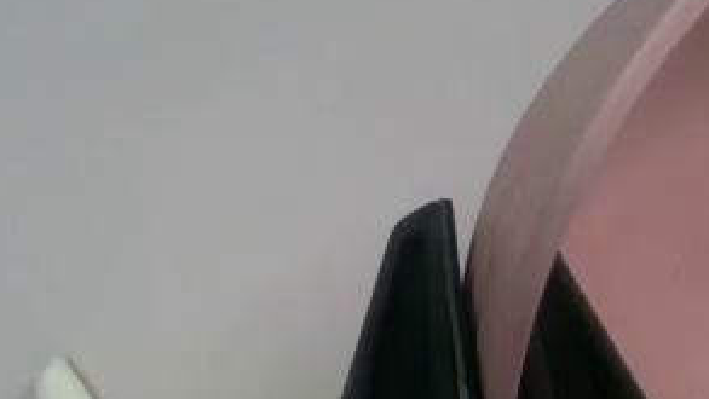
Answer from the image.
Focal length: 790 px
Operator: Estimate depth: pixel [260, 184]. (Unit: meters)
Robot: I'd say 0.434 meters.
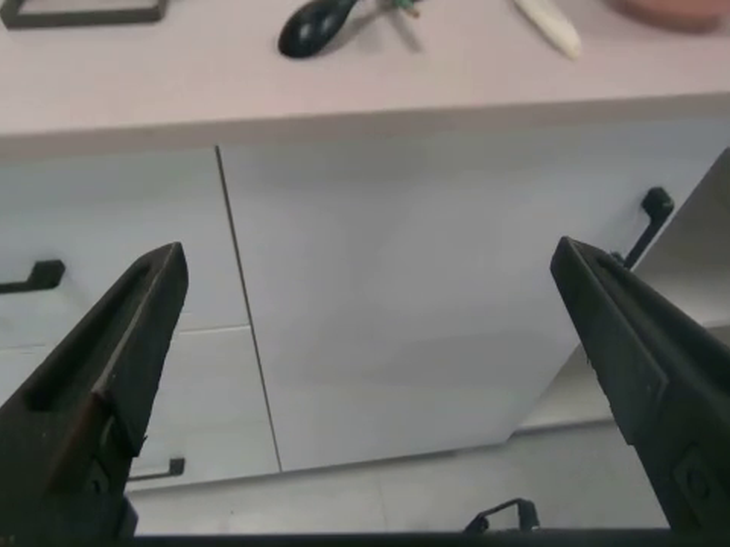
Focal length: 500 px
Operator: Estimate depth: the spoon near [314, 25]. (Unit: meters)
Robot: I'd say 0.337 meters.
